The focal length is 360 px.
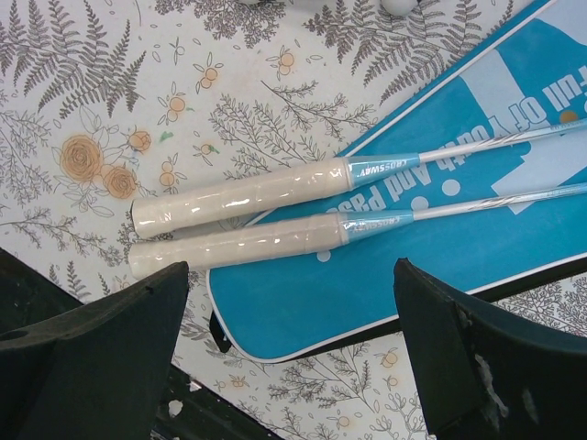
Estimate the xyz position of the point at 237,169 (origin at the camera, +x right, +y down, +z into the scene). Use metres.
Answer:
(-0.045, -0.044, 0.288)

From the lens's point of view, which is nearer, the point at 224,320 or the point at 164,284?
the point at 164,284

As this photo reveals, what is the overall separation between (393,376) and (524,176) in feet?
0.59

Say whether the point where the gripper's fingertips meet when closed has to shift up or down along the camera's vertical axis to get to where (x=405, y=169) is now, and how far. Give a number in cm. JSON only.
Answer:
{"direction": "up", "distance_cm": 5.7}

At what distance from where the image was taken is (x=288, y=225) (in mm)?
252

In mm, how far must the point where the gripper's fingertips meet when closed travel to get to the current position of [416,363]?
58

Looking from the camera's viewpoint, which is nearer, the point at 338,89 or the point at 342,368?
the point at 338,89

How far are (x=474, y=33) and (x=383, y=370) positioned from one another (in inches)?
10.36

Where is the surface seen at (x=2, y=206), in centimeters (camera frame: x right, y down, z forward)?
(-26.4, -1.6, 32.2)

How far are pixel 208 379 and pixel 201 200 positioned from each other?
164 millimetres

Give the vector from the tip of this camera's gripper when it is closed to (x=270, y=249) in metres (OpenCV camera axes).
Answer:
(-0.015, -0.001, 0.104)

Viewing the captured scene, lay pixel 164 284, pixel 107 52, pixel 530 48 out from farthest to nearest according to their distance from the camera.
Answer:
1. pixel 107 52
2. pixel 530 48
3. pixel 164 284

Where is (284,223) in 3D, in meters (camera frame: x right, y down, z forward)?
(-0.006, -0.001, 0.253)

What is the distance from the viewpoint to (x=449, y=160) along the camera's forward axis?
0.825ft

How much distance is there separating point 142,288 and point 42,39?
303mm

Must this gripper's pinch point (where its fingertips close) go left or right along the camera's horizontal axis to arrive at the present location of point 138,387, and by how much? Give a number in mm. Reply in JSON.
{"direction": "left", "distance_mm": 43}

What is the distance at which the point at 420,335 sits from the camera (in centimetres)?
11.8

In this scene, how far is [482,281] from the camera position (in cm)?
24.7

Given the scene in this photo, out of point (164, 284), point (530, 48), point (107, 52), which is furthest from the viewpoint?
point (107, 52)

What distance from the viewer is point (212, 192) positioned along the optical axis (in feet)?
0.84

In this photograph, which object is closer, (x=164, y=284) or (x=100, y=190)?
(x=164, y=284)

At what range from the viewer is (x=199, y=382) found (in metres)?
0.32

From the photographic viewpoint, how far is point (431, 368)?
0.11m

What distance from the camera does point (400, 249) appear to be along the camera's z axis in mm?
253

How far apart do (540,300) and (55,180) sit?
40.8cm

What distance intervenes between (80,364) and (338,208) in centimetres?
20.7

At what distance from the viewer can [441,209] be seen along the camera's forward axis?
0.24 metres
